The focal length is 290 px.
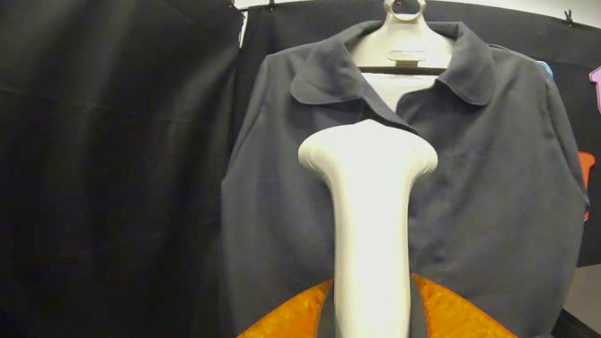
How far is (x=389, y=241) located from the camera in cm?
12.8

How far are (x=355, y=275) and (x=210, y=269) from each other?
1036 mm

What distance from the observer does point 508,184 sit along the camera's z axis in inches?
10.48

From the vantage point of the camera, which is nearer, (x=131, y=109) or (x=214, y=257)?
(x=131, y=109)

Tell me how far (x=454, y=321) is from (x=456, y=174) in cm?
23.8

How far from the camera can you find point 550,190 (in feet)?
0.804

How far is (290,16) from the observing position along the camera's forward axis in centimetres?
117.3

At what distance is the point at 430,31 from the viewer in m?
0.354

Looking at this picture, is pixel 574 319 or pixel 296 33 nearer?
pixel 574 319

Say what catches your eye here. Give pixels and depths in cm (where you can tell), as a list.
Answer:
- cream garment steamer (370, 254): 12.3 cm
- pale hanger (403, 39)

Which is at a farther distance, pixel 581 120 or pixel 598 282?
pixel 581 120

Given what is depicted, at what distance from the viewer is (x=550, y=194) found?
0.244 metres

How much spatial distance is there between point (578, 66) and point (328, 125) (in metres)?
1.233

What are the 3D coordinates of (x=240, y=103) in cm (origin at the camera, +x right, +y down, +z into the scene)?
(-26.3, -30.6, 120.0)

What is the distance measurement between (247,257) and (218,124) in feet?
2.962

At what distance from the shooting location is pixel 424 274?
27.8 centimetres

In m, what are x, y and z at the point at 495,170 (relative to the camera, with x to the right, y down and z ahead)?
(0.213, 0.004, 0.274)

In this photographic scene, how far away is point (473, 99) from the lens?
27.8 cm
